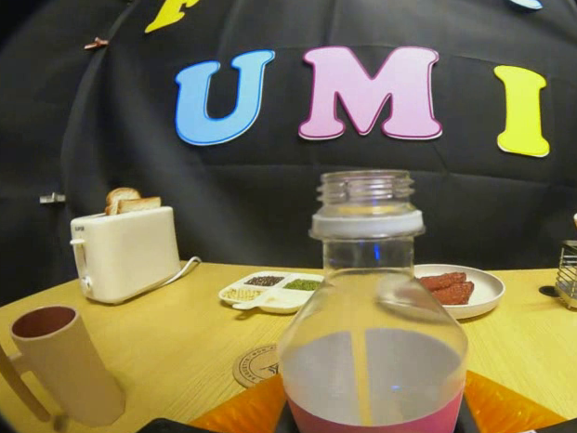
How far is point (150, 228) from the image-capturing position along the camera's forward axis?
0.54 meters

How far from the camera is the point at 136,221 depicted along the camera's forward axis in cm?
50.1

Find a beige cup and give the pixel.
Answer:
(66, 363)

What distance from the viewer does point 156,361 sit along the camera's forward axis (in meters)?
0.27

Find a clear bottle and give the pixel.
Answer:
(373,359)

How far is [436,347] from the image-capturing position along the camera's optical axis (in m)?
0.07

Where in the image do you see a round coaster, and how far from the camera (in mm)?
(255, 366), 236 mm

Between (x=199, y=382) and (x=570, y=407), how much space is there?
1.036ft

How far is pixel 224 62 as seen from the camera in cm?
76.7

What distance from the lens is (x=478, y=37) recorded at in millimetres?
568

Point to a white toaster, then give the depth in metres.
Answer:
(124,254), 0.471 metres

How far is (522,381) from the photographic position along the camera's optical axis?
0.16m

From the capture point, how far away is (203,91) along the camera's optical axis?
787 mm

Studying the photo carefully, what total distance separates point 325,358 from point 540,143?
796 mm

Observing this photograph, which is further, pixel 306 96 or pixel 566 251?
pixel 306 96

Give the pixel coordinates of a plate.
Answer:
(487, 293)

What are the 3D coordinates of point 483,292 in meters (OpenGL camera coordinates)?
(0.284, -0.129, -0.370)

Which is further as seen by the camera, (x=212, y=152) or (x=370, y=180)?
(x=212, y=152)

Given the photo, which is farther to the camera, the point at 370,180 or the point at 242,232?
the point at 242,232

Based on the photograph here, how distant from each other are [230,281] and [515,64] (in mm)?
915

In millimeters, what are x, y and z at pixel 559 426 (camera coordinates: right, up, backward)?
(73, -72, -40)

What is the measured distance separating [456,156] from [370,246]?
25.93 inches
